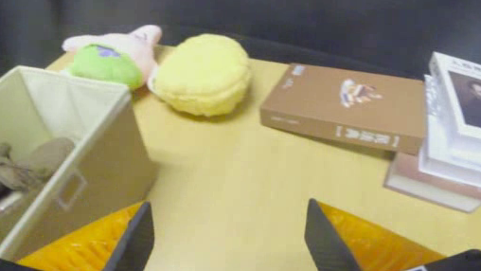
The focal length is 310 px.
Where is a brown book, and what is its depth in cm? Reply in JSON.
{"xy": [353, 107], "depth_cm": 45.9}
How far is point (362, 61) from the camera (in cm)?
74.5
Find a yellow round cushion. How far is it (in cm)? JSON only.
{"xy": [202, 79], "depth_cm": 48.0}
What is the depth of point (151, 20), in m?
0.870
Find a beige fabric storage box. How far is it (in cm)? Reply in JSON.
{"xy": [42, 104], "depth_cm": 39.1}
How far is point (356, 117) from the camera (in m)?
0.437
